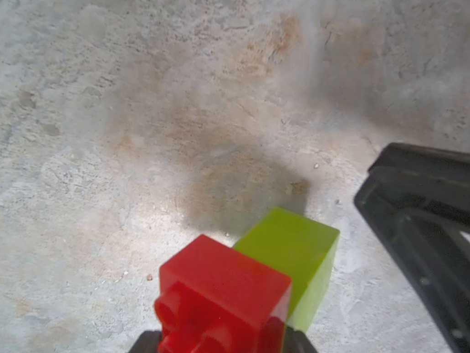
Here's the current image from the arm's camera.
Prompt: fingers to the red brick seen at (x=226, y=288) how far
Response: Approximately 2.6 cm.

